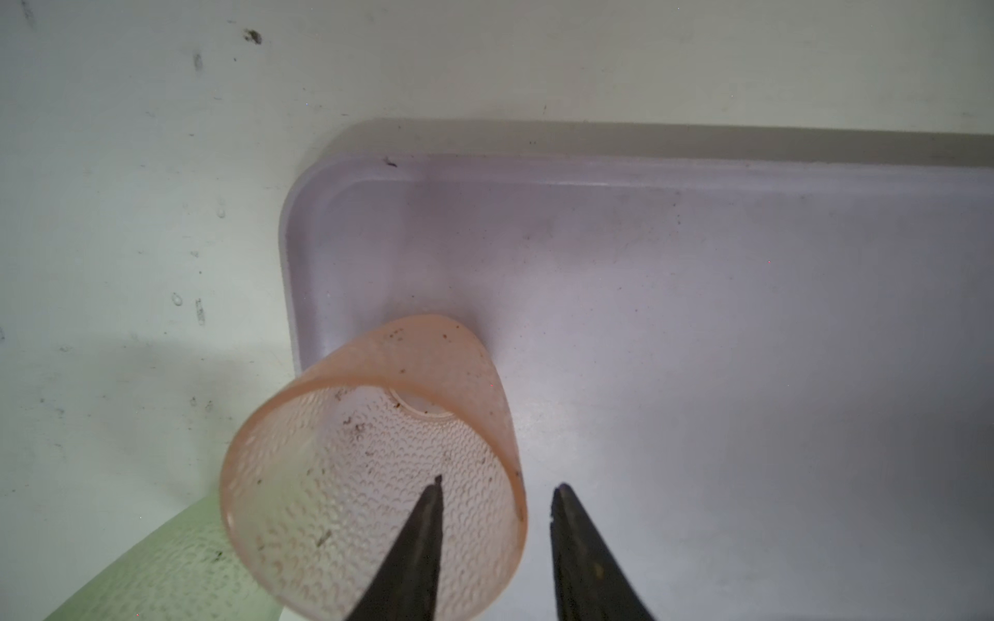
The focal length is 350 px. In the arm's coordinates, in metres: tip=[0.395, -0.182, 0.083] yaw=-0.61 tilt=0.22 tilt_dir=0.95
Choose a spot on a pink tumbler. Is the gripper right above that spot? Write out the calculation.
Pink tumbler: pixel (377, 457)
Spot straight below the gripper: (492, 504)
Gap right in the image ~ -0.045 m
Gap up in the image ~ -0.016 m (measured parallel to the ground, though from here the point appears above the landing spot)
Image right, in the arm's axes = (cos(yaw), sin(yaw)) = (cos(-0.61), sin(-0.61)) = (0.820, -0.573)
Image up, in the arm's axes = (-sin(yaw), cos(yaw)) = (0.573, 0.820)
Move = gap right * image right + gap up * image up = -0.045 * (0.820, -0.573) + (-0.016) * (0.573, 0.820) = (-0.046, 0.013) m
Target = tip + move = (0.395, -0.182) + (-0.046, 0.013) = (0.349, -0.169) m
Length of the move = sqrt((-0.046)**2 + 0.013**2) = 0.048 m
Lined up (within 0.02 m)? 0.048 >= 0.02, so no
